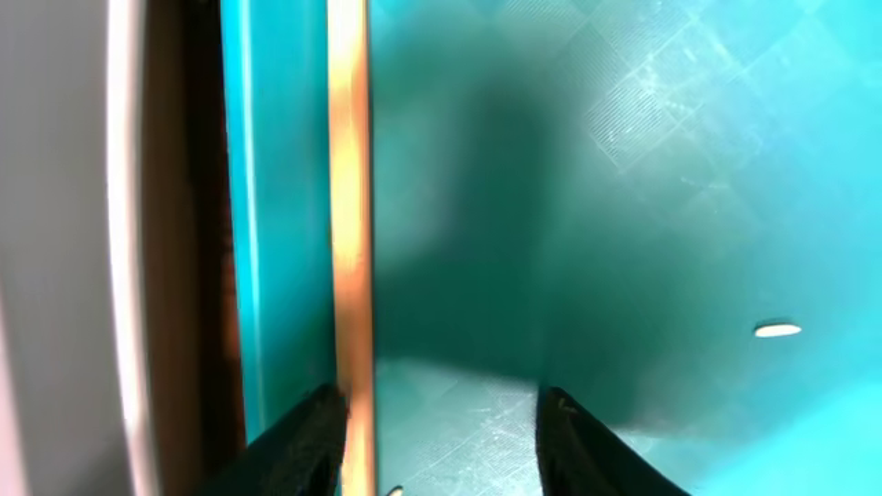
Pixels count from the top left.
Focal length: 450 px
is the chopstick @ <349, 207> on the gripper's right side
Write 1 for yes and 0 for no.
0
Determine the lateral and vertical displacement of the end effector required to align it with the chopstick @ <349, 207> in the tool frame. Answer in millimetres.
Left: 18 mm; up: 40 mm.
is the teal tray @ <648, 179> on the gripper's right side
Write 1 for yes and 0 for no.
1
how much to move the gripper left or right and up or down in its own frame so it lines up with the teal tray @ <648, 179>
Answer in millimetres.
Right: 40 mm; up: 47 mm.
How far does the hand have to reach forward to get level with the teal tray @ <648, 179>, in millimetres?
Around 11 mm.
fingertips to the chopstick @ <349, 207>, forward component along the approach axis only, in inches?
Around 0.5 in.
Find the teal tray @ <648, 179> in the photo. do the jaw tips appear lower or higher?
Lower.
